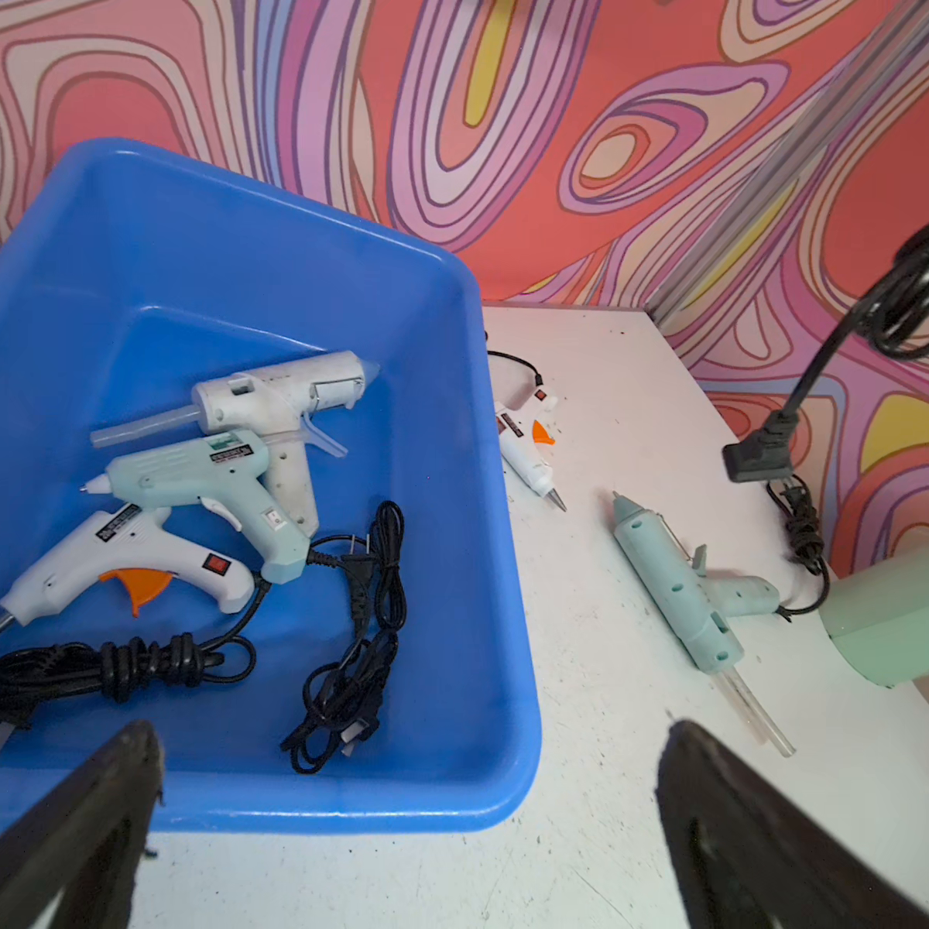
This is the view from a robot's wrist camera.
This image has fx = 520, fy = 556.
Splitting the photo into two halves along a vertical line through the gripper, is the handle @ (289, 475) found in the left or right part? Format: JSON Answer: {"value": "left"}
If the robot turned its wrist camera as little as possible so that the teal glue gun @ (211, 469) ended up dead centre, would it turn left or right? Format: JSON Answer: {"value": "left"}
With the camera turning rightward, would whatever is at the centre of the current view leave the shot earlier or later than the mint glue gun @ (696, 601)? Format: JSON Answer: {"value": "earlier"}
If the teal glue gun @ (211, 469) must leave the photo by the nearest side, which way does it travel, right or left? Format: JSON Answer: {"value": "left"}
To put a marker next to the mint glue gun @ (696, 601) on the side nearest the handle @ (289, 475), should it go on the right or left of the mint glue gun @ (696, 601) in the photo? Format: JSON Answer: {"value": "left"}
